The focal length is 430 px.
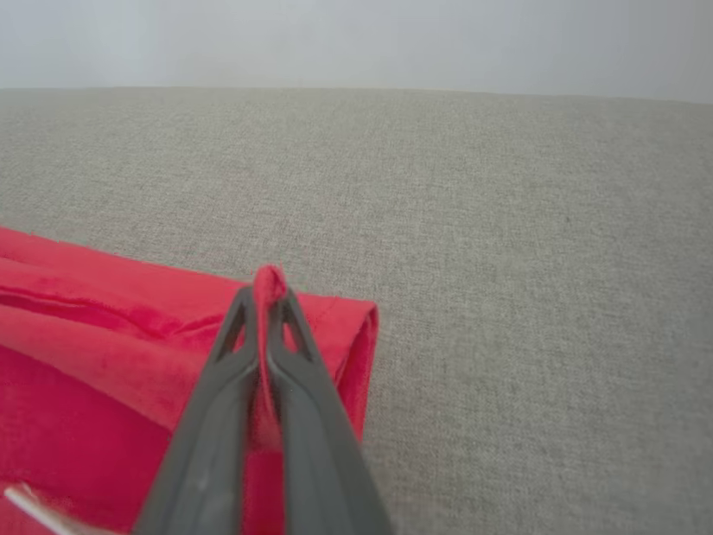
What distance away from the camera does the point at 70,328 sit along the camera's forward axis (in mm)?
138

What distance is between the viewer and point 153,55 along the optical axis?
0.492 m

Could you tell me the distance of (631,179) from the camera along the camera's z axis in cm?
23.7

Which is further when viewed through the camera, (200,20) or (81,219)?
(200,20)

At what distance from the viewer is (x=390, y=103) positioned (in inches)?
11.95

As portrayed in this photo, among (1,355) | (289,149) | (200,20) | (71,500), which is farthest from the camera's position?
(200,20)

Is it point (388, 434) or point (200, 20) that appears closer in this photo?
point (388, 434)

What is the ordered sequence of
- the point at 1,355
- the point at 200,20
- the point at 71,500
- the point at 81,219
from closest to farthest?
the point at 71,500 < the point at 1,355 < the point at 81,219 < the point at 200,20

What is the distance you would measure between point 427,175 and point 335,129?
2.99 inches

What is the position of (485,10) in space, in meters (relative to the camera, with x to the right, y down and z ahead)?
(0.124, -0.248, 0.424)

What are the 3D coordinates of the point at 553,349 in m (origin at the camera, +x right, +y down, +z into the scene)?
(0.067, 0.028, 0.161)

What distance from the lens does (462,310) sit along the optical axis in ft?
0.557

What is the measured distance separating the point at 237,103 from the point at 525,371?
0.858 feet

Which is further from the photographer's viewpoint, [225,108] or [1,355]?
[225,108]

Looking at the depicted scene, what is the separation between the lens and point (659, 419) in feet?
0.480

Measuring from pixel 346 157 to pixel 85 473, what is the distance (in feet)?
0.639

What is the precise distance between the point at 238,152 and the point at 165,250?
90 millimetres

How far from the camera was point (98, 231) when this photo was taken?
7.67 inches

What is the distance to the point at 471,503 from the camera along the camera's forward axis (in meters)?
0.127

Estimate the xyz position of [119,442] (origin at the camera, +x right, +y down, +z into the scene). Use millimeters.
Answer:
(-79, 59, 133)

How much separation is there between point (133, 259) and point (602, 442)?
18.1 centimetres

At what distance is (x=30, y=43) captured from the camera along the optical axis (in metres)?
0.496

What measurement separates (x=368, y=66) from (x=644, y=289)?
384mm
